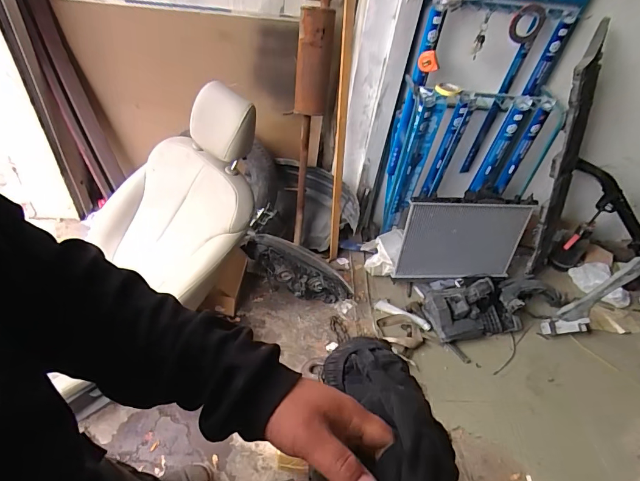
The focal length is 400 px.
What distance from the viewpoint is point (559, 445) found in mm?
1497

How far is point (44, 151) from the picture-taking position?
1.761m

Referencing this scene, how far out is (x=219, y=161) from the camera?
1.305 metres

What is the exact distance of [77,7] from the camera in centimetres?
155.3

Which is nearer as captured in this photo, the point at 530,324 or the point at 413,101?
the point at 413,101

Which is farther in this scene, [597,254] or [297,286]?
[597,254]

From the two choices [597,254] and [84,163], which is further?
[597,254]

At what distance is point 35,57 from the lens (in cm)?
152.4

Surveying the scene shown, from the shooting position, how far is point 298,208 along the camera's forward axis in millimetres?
1999

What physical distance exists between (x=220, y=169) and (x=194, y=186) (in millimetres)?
120

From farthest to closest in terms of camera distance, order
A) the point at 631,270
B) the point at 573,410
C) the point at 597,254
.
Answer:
the point at 597,254 → the point at 631,270 → the point at 573,410

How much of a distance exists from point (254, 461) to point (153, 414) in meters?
0.413

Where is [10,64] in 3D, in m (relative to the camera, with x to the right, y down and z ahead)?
(-1.167, -0.657, 1.472)

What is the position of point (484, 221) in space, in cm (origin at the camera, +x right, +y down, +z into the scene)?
(74.5, -8.0, 186.6)

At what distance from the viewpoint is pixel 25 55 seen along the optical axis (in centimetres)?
150.6

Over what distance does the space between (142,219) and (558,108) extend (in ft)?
5.458

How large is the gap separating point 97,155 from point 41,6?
583 millimetres

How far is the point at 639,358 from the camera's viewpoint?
1.825 m

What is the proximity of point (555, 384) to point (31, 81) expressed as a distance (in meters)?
2.475

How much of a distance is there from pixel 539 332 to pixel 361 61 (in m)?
1.436

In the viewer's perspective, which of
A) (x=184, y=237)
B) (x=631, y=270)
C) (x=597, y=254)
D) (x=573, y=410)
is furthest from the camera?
(x=597, y=254)

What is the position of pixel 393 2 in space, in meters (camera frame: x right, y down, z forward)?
(0.266, -0.874, 1.555)

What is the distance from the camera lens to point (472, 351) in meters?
1.734
